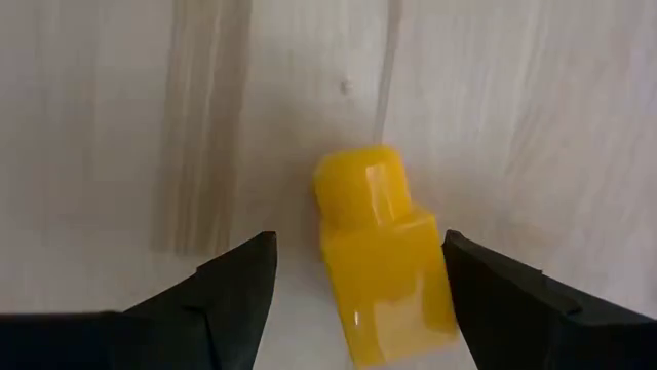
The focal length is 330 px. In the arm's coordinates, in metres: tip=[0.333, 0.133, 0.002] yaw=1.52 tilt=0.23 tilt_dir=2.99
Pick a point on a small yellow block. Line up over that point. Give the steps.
Small yellow block: at (382, 252)
Where the gripper would land: (361, 243)
Error right in the image ≈ 0.003 m
Error up in the image ≈ 0.004 m
Image right, in the arm's axes = (cos(yaw), sin(yaw)) = (cos(1.52), sin(1.52)) = (0.051, 0.999)
Image up, in the arm's axes = (-sin(yaw), cos(yaw)) = (-0.999, 0.051)
Move = error right * image right + error up * image up = 0.003 * (0.051, 0.999) + 0.004 * (-0.999, 0.051) = (-0.004, 0.003) m
Target = tip + move = (0.333, 0.133) + (-0.004, 0.003) = (0.329, 0.136) m
Length of the move = sqrt((-0.004)^2 + 0.003^2) = 0.005 m
Lined up already (within 0.02 m)? 0.005 < 0.02, so yes
